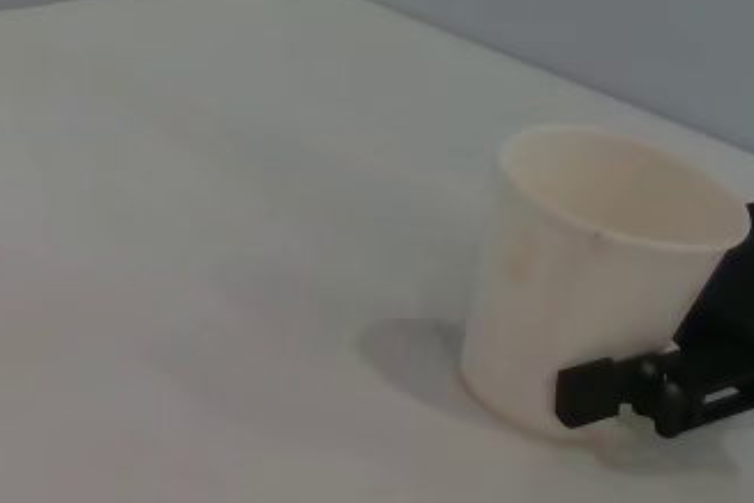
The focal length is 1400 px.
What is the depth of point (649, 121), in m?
0.864
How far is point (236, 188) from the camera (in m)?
0.562
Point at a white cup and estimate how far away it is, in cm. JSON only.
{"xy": [598, 243], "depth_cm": 40.2}
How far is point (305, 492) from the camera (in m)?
0.374
